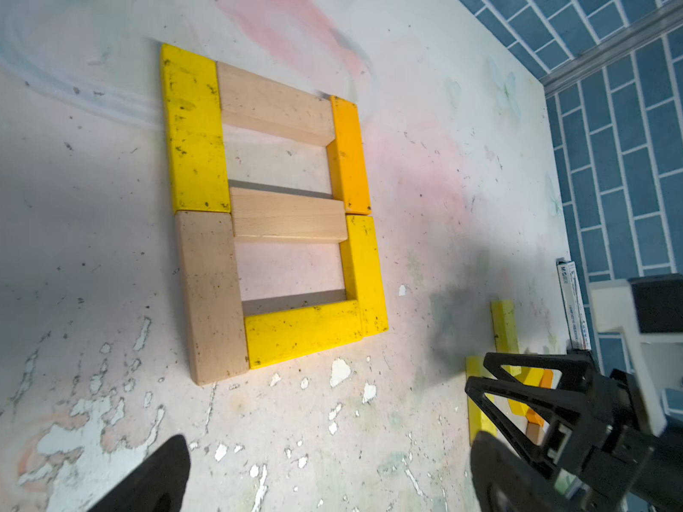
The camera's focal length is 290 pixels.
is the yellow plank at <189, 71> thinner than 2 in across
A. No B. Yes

B.

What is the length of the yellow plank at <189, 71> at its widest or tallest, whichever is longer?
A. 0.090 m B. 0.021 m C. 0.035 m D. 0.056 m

A.

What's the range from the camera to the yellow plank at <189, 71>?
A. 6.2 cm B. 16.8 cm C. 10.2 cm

B.

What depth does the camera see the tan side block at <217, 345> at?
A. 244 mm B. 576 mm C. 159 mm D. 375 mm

C.

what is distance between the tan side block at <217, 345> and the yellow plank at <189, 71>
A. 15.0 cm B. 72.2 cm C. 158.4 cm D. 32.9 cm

A.

